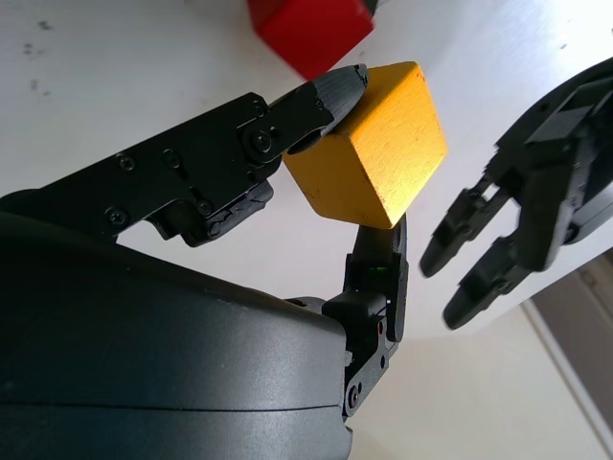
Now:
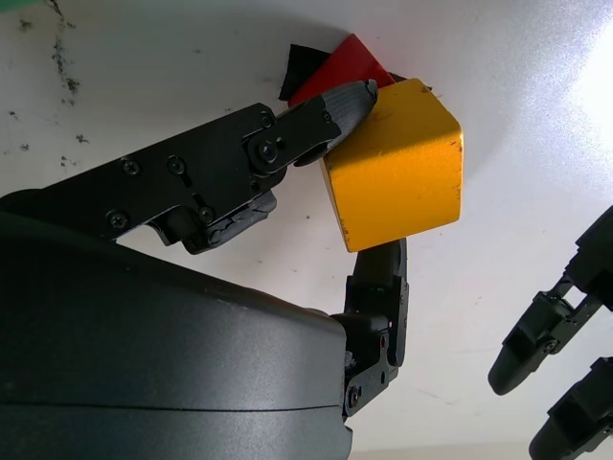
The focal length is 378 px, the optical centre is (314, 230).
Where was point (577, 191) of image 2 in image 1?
[509, 102]
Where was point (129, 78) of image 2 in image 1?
out of view
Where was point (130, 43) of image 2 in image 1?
out of view
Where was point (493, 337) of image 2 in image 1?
hidden
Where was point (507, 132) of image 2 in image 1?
[447, 40]
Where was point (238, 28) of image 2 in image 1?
out of view
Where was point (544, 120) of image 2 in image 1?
[481, 30]
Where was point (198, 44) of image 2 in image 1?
out of view
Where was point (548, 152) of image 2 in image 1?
[484, 63]
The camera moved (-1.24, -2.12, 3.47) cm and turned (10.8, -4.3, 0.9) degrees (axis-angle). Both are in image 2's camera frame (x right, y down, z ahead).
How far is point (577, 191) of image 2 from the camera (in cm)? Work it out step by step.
Match in image 1: (509, 102)
Lens distortion: small
With the camera's turn undone = (509, 102) rotated by (-10.8, 4.3, -0.9) degrees = (535, 171)
Shift in x = 535 − 577 = -42 px
Pixels from centre = 535 − 314 = 221 px
Depth = (focal length × move right − pixels from centre × move ahead) ÷ shift = (378 × (-1.24) − 221 × 3.47) ÷ (-42) = (-468.72 − 766.87) ÷ (-42) = -1235.59 ÷ (-42) = 29.4 cm
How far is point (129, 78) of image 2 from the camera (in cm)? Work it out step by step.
Match in image 1: out of view, so can't triangulate
Estimated depth ≈ 19.1 cm
